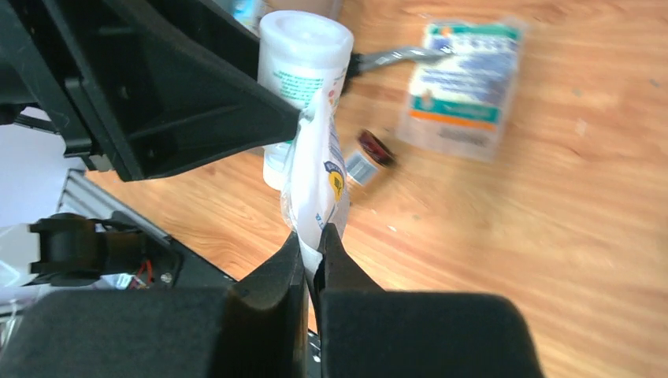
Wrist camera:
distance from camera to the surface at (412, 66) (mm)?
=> 343 millimeters
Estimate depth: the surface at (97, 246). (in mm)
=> 448 millimeters
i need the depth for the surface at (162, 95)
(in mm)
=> 136 millimeters
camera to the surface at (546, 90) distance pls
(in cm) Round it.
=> 28 centimeters
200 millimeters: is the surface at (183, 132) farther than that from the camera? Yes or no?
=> no
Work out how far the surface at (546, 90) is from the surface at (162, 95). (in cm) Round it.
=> 29 centimeters
